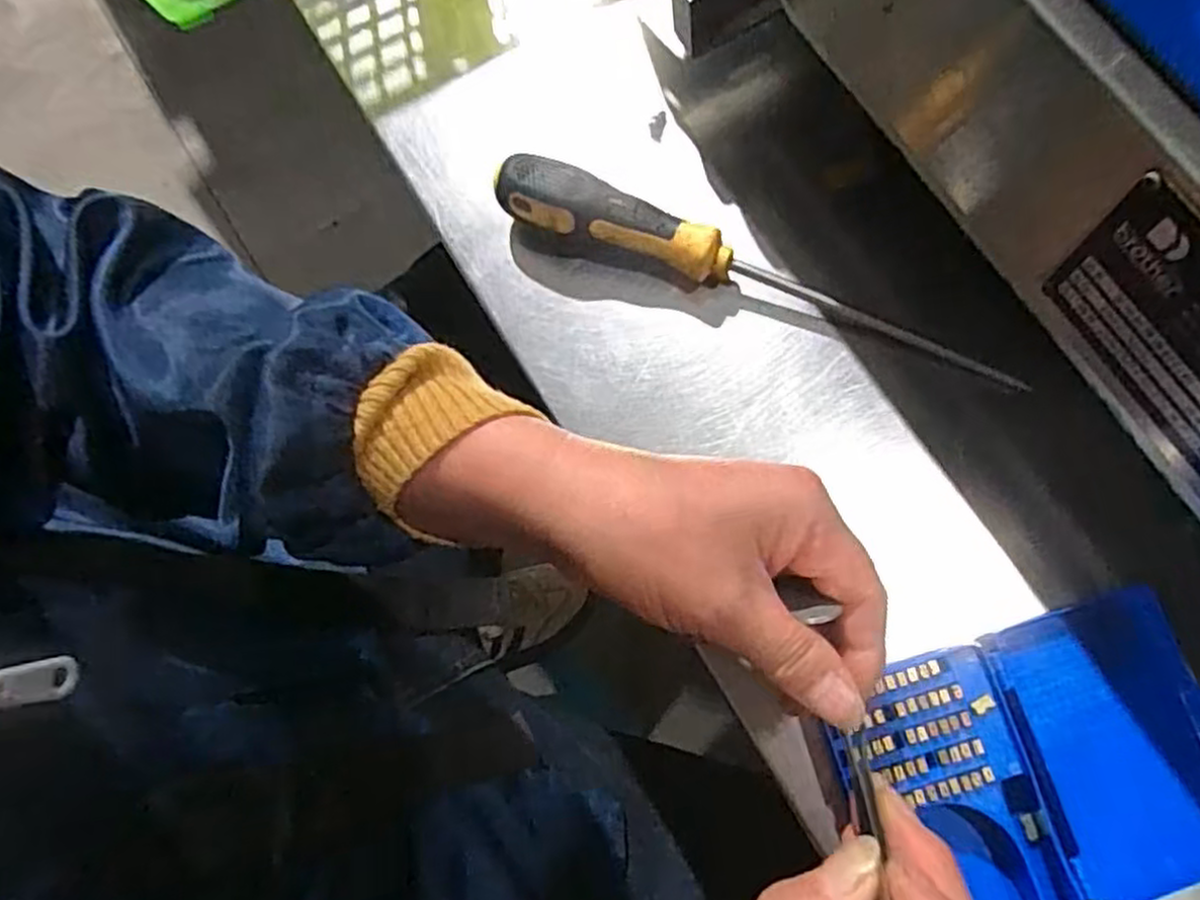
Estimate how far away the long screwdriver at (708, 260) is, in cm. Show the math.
Edge pixels: (500, 166), (1026, 394)
Physical size across the view ≈ 25.8 cm
Size in the image = √((1026 - 500)² + (394 - 166)²) = 573 px
Focal length ≈ 750 px
Depth = focal length · physical size / size in the image = 750 · 25.8 / 573 = 33.8 cm
